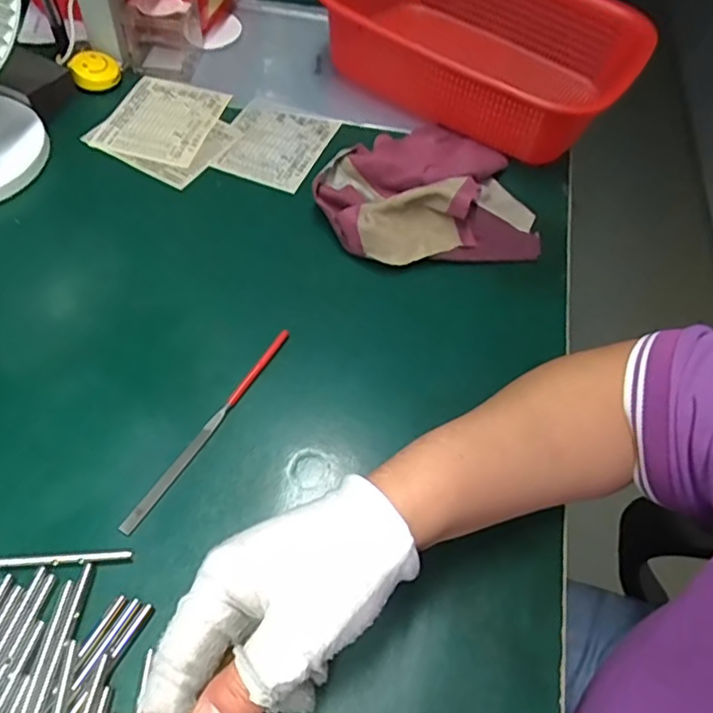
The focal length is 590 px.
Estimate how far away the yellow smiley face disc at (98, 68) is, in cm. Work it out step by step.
Edges: (68, 70), (122, 70)
Physical size ≈ 5.0 cm
Size in pixels = 122 - 68 = 54 px
Depth = focal length · physical size / size in pixels = 590 · 5.0 / 54 = 54.6 cm
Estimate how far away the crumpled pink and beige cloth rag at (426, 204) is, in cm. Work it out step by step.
Edges: (328, 222), (534, 214)
Physical size ≈ 16.9 cm
Size in pixels = √((534 - 328)² + (222 - 214)²) = 206 px
Depth = focal length · physical size / size in pixels = 590 · 16.9 / 206 = 48.4 cm
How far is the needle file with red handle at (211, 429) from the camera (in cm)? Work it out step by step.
Edges: (289, 332), (122, 534)
Physical size ≈ 16.1 cm
Size in pixels = √((289 - 122)² + (534 - 332)²) = 262 px
Depth = focal length · physical size / size in pixels = 590 · 16.1 / 262 = 36.3 cm
